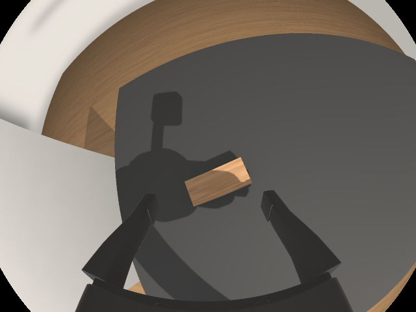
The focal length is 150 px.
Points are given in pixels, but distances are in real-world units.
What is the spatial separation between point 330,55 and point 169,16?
7.994ft

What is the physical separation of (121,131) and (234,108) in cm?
18.0

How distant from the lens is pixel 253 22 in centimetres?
102.6

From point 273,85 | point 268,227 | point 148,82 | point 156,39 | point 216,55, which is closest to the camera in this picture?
point 268,227

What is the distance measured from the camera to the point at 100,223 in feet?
1.360

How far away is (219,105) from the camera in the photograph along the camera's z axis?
17.7 cm

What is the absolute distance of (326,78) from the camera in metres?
0.148

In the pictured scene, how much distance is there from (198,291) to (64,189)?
0.497 meters

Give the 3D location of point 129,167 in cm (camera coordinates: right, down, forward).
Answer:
(-11.3, 1.6, 19.1)

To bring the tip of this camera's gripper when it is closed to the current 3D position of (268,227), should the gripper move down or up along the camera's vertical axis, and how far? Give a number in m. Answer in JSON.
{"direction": "down", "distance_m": 0.040}

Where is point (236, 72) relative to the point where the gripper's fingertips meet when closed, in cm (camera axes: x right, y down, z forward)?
(3.8, -15.4, 7.2)

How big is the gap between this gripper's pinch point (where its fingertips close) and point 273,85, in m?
0.164

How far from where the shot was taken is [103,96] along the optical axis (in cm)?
128.3

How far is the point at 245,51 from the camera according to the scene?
0.615 feet

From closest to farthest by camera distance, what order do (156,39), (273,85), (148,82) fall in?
(273,85) → (148,82) → (156,39)

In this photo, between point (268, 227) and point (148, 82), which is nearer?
point (268, 227)

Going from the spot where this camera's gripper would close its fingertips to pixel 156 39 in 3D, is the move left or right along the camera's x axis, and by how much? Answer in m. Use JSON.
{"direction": "left", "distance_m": 0.623}

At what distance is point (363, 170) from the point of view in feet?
0.371

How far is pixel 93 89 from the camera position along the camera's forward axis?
4.649 ft

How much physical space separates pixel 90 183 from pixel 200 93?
0.540 metres

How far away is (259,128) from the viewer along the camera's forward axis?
0.159m

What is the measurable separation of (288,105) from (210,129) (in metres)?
0.104

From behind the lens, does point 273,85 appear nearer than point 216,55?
Yes

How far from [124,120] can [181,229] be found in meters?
0.188

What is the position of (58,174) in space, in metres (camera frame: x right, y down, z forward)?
(-0.490, 0.061, 0.298)

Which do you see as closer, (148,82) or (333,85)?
(333,85)

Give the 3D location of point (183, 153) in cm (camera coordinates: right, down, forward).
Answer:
(-2.9, -0.3, 17.4)
